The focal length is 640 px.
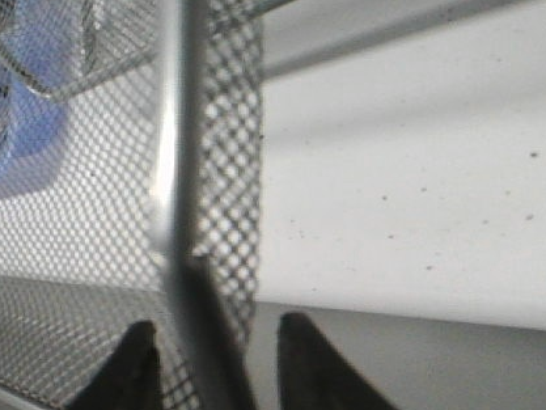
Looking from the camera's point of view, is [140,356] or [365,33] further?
[365,33]

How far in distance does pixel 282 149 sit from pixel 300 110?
0.016 metres

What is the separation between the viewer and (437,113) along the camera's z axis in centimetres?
19.2

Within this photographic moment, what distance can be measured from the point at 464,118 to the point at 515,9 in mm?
31

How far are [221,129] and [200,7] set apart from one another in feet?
0.539

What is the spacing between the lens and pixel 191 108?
0.071 m

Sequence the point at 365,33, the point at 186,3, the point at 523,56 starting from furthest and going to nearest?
1. the point at 365,33
2. the point at 523,56
3. the point at 186,3

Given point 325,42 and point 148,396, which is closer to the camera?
point 148,396

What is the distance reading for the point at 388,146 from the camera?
0.204 meters

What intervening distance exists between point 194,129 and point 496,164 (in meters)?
0.127

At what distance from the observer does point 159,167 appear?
7.7 centimetres

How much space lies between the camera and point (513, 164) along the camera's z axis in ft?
0.575

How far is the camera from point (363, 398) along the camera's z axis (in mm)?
85

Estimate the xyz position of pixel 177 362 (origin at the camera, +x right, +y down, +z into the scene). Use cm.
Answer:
(-1.5, 2.5, 10.4)

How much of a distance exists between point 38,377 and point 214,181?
0.088 metres

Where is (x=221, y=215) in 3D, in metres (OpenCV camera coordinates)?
(-0.019, 0.004, 0.236)

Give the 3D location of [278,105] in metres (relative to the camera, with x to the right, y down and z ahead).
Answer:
(0.002, -0.037, 0.240)

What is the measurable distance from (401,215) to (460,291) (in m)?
0.028

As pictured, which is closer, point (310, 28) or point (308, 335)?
point (308, 335)

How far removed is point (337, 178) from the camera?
218mm

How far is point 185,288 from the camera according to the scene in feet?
0.238

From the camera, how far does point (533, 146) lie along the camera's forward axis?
0.172 m

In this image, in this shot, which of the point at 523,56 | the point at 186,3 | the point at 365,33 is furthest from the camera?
the point at 365,33
